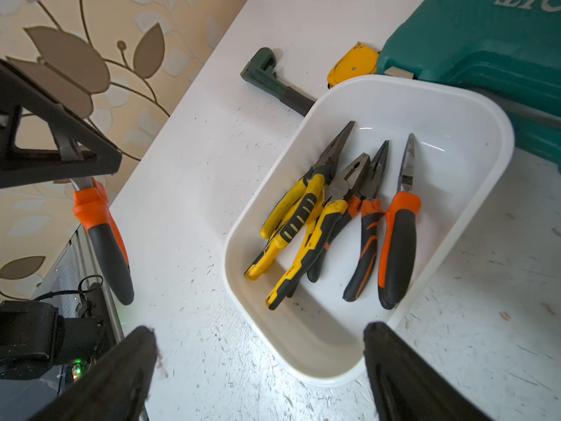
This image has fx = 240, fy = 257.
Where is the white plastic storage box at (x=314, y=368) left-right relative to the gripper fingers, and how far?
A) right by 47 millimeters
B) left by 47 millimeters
A)
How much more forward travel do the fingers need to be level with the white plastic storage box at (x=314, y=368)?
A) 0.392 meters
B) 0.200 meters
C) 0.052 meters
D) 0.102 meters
C)
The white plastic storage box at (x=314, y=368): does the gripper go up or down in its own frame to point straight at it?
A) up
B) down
B)
